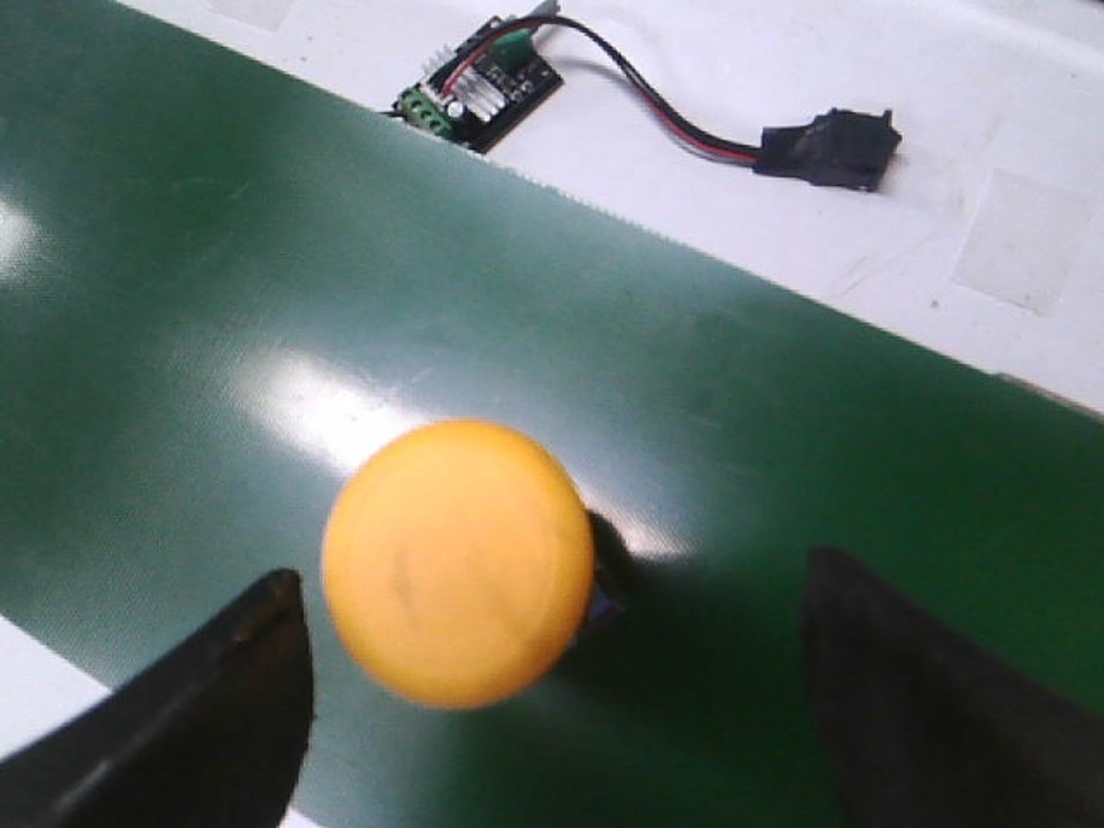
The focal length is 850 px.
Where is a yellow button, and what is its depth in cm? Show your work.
Position in the image: (457, 551)
Edges: (396, 440), (520, 688)
Size in pixels = √((520 − 396)² + (688 − 440)²) = 277 px
Physical size ≈ 3.7 cm
Distance = focal length × physical size / size in pixels = 850 × 3.7 / 277 = 11.4 cm
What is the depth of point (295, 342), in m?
0.204
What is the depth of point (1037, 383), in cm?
25.1
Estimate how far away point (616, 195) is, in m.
0.281
